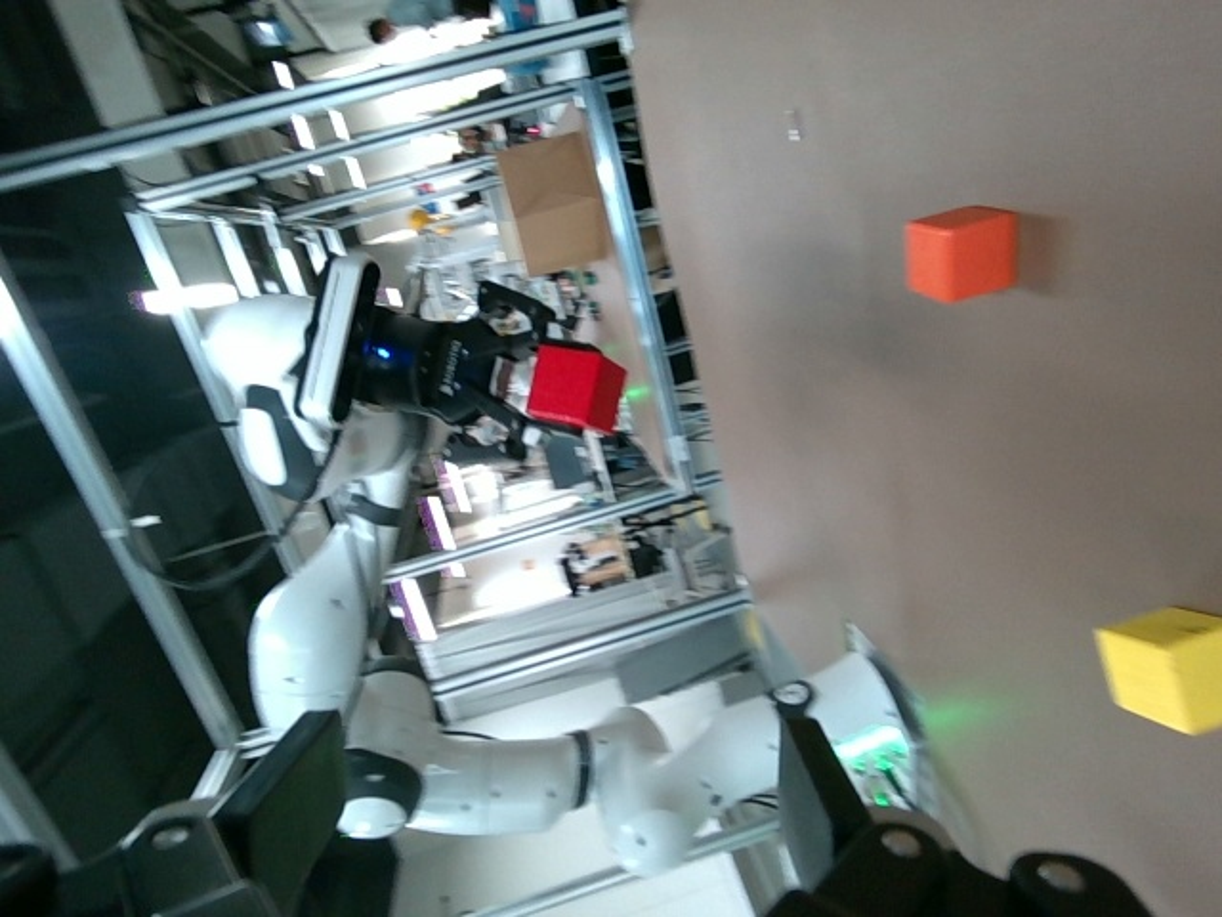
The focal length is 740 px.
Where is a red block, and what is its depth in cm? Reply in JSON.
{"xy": [961, 249], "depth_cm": 47.0}
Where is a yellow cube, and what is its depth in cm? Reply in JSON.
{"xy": [1159, 658], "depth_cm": 38.6}
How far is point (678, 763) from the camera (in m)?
0.930
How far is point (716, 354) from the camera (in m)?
1.301
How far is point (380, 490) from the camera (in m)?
0.618
